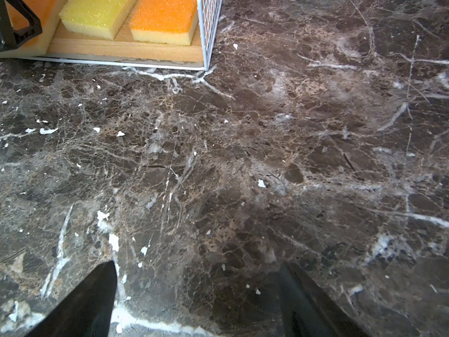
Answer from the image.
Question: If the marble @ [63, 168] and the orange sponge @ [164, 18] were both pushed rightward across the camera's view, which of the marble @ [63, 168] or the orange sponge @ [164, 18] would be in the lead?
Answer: the orange sponge

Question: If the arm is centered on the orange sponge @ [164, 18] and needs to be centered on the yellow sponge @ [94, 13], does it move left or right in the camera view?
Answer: left

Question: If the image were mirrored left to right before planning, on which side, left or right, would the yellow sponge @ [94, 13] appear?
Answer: right

